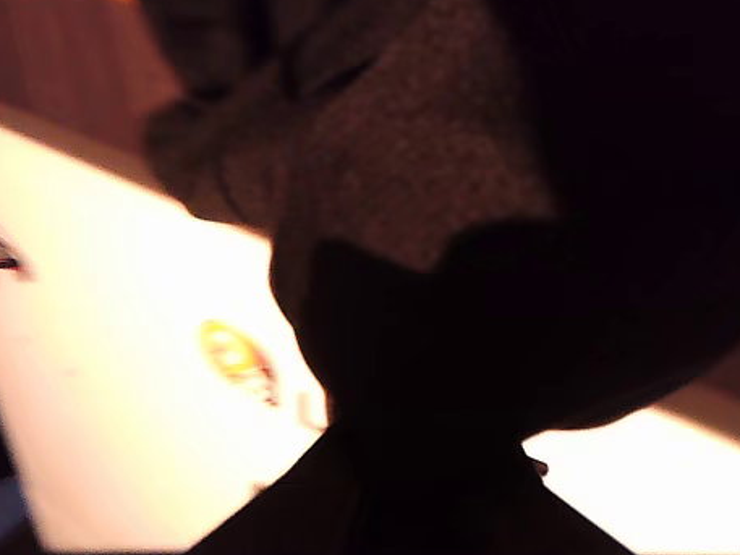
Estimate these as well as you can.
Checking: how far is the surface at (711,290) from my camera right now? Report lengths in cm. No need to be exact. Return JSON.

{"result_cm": 17}

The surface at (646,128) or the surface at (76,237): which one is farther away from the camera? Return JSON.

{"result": "surface at (76,237)"}

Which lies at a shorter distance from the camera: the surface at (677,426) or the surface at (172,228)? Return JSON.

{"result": "surface at (677,426)"}

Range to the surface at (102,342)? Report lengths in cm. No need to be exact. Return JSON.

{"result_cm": 42}

